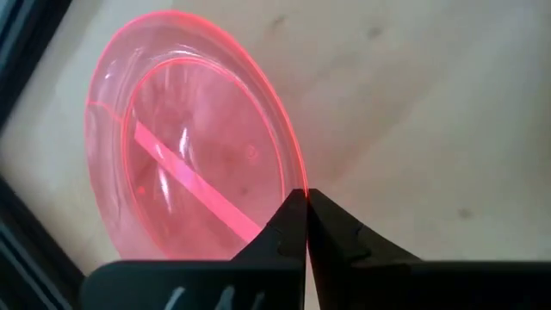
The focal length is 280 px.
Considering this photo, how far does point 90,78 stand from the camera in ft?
0.62

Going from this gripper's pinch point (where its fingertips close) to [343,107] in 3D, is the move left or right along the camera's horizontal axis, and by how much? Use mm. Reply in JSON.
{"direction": "right", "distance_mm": 25}

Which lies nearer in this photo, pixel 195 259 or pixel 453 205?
pixel 453 205

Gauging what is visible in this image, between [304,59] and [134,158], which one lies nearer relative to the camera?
[304,59]

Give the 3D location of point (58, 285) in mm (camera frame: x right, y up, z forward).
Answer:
(-158, -92, 199)

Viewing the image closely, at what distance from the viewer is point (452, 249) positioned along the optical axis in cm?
14.0

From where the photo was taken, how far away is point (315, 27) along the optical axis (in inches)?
5.79

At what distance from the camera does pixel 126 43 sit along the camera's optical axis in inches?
6.94

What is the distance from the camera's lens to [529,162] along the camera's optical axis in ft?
0.42

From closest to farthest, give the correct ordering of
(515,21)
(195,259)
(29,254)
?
(515,21), (195,259), (29,254)

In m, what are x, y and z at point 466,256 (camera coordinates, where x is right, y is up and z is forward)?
(0.094, -0.049, 0.138)

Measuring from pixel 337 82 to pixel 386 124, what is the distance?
0.03 m

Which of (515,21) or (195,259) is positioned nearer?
(515,21)

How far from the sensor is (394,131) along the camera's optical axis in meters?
0.14

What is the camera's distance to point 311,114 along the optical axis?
0.15m

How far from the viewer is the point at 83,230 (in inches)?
8.07

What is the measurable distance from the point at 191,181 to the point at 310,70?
9.8cm

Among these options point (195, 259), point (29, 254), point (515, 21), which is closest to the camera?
point (515, 21)

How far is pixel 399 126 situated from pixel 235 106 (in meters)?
0.09

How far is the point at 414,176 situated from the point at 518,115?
53 mm

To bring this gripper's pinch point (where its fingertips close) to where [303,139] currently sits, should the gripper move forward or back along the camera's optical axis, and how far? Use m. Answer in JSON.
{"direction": "forward", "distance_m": 0.045}

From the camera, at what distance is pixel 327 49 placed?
0.15 metres

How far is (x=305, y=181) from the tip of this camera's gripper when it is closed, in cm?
4.8

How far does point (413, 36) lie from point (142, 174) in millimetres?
180

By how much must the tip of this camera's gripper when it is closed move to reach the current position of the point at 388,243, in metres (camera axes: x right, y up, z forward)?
(0.016, -0.001, -0.045)

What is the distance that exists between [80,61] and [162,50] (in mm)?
67

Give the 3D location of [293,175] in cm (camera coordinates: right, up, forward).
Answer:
(0.9, -1.0, 15.8)
